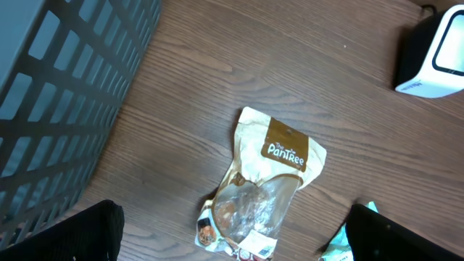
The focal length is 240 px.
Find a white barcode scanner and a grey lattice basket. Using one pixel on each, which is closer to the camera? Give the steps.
White barcode scanner: at (431, 69), depth ~ 35.2 cm
Grey lattice basket: at (75, 43), depth ~ 16.4 cm
Compare the depths: 16.4 < 35.2
Closer: grey lattice basket
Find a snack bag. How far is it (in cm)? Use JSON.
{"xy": [279, 156], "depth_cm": 33.1}
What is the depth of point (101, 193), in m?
0.35
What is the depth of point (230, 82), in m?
0.38
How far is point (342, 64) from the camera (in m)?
0.40
